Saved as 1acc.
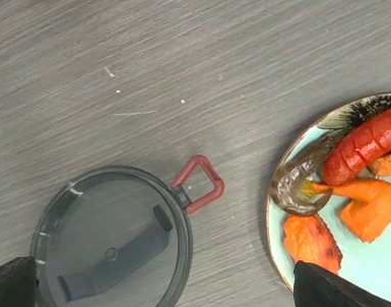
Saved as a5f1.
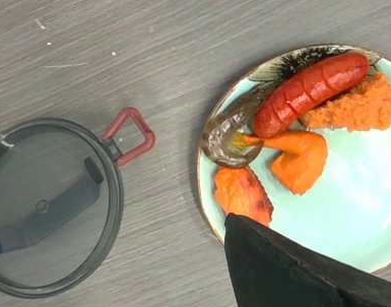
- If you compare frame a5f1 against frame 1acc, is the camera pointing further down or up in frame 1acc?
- up
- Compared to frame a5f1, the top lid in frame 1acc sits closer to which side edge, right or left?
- right
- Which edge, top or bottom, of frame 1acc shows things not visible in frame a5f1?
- top
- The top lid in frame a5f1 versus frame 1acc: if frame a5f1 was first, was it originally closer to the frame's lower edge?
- no
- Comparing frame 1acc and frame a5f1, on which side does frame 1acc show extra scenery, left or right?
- left
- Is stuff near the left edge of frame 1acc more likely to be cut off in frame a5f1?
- yes
